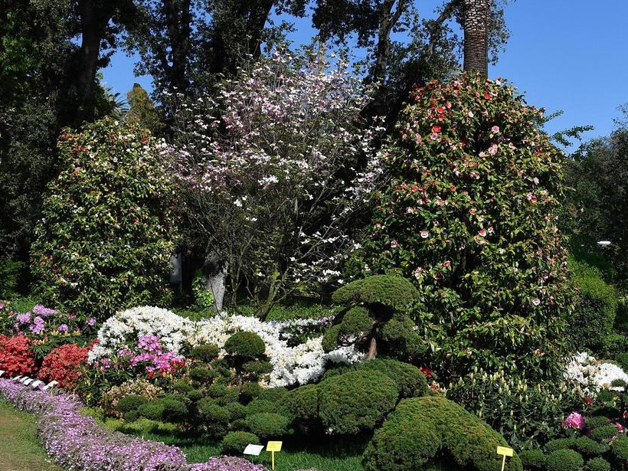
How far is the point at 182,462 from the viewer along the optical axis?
19.4 ft

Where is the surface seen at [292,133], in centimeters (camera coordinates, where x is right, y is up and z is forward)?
(-43, 208, 1632)

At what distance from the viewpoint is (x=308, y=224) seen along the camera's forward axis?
17.9m

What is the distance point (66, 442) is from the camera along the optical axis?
670cm

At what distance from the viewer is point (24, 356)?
10.2 metres

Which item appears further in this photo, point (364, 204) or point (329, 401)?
point (364, 204)

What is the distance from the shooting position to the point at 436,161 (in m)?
7.82

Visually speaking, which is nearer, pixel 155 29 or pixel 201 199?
pixel 201 199

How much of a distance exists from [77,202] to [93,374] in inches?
135

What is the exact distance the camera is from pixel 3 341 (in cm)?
1036

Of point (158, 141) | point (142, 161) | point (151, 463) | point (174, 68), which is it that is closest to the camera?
point (151, 463)

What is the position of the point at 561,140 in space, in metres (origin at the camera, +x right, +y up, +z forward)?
(5.80, 2.23, 18.08)

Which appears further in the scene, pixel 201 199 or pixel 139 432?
pixel 201 199

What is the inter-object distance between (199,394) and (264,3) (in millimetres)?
15876

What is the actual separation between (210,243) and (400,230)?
9.98m

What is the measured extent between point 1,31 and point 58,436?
767 inches

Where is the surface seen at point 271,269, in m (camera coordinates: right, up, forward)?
(-0.84, -0.68, 15.71)

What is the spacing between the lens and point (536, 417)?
6.72 meters

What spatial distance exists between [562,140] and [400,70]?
6.72 m

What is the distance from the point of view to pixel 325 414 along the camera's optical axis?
611 cm

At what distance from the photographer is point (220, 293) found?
19182mm

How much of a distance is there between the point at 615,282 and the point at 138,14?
1476 centimetres

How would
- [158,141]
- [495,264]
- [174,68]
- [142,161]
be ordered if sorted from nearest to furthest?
1. [495,264]
2. [142,161]
3. [158,141]
4. [174,68]
